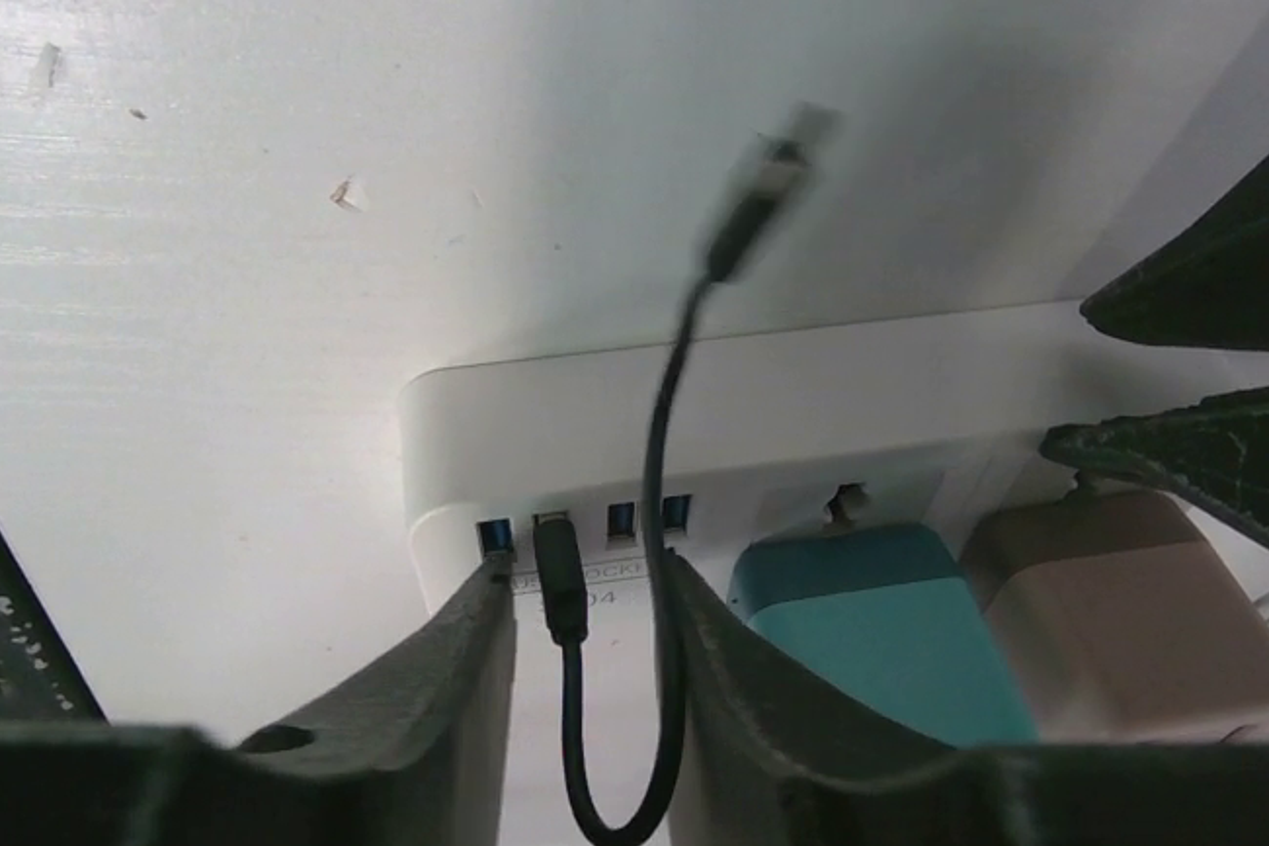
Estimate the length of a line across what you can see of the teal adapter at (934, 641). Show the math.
Real size ≈ 4.7 cm
Opposite edges: (779, 541), (1023, 699)
Size in the image = sqrt((1023 - 779)^2 + (699 - 541)^2) = 291 px
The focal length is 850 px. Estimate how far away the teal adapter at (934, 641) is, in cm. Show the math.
Depth = focal length * real size / size in the image = 850 * 4.7 / 291 = 13.7 cm
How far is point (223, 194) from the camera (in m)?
0.121
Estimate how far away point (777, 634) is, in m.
0.143
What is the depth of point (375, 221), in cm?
12.8
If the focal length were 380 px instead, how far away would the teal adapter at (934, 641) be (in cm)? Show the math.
Depth = focal length * real size / size in the image = 380 * 4.7 / 291 = 6.1 cm
